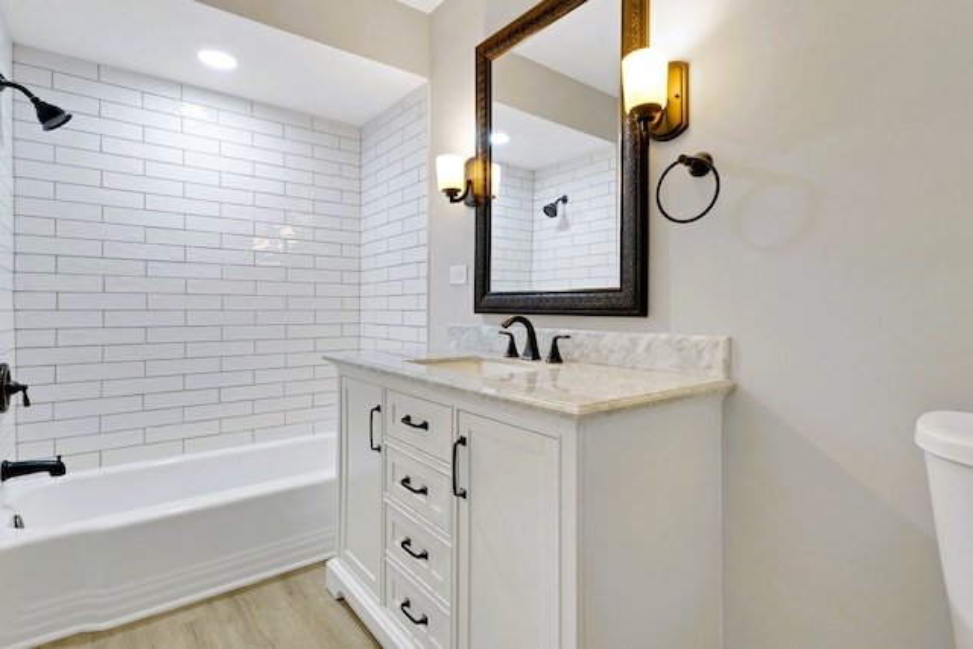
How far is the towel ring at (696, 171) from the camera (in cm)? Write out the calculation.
Endpoints: (686, 154), (686, 224)
Real size ~ 19.9 cm
Size in pixels = 224 - 154 = 70 px
Focal length ~ 490 px
Depth = focal length * real size / size in pixels = 490 * 19.9 / 70 = 139.3 cm
